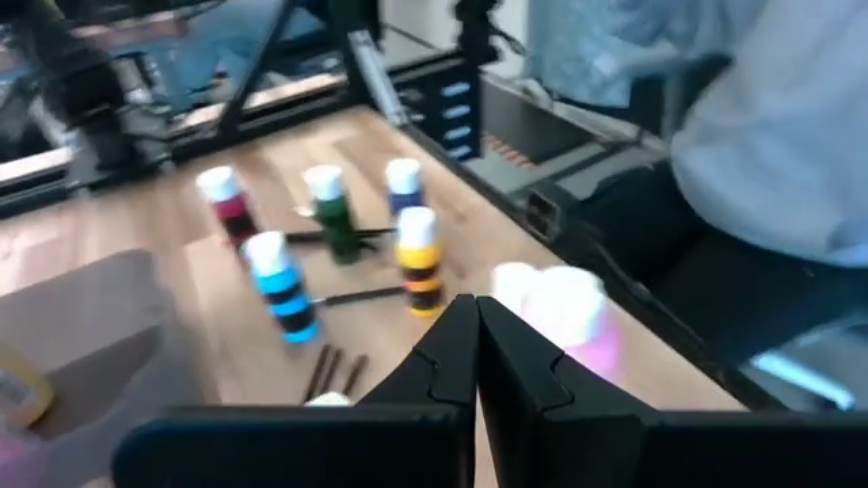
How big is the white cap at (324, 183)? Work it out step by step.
Actual size ~ 3.1 cm
Opposite edges: (305, 183), (341, 183)
Size in pixels = 341 - 305 = 36 px
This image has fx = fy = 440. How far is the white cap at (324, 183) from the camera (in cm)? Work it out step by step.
Distance from the camera = focal length * actual size / size in pixels = 440 * 3.1 / 36 = 37.9 cm
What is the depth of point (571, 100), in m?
2.32
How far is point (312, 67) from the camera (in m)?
1.98
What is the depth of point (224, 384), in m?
0.35
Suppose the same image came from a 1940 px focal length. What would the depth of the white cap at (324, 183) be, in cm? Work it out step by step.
Distance from the camera = focal length * actual size / size in pixels = 1940 * 3.1 / 36 = 167.1 cm
